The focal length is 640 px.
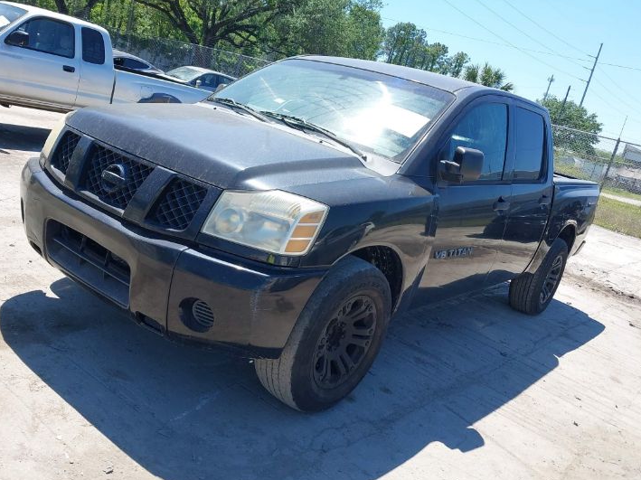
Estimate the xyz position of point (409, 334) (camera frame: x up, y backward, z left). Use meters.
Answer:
(-0.75, -5.08, -0.70)

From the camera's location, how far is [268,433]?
325 cm

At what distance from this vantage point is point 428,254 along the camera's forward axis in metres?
3.93

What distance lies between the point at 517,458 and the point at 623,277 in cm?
704

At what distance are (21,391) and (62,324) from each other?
2.60 ft

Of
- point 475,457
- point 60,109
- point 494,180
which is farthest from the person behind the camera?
point 60,109

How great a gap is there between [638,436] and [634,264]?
24.8ft

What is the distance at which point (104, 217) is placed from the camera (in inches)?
123

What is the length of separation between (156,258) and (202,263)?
23 centimetres

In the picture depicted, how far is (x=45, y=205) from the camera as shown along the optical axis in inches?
135

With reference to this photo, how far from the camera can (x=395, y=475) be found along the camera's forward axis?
3186 mm

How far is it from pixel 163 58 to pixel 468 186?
24.2 metres

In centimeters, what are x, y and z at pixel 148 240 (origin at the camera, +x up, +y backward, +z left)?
(0, -294, 80)

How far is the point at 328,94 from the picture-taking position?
423 centimetres

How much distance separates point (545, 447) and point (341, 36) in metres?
28.9

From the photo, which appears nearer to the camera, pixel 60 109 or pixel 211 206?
pixel 211 206

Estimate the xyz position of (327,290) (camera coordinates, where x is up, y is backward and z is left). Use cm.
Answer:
(-25, -310, -3)

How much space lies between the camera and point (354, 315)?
348 cm

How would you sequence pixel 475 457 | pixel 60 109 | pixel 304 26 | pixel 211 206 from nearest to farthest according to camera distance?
pixel 211 206, pixel 475 457, pixel 60 109, pixel 304 26

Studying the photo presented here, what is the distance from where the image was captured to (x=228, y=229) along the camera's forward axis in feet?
9.49

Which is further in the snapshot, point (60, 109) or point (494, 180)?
point (60, 109)

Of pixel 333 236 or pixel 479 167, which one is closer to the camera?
pixel 333 236

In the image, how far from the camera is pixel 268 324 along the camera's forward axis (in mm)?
2914
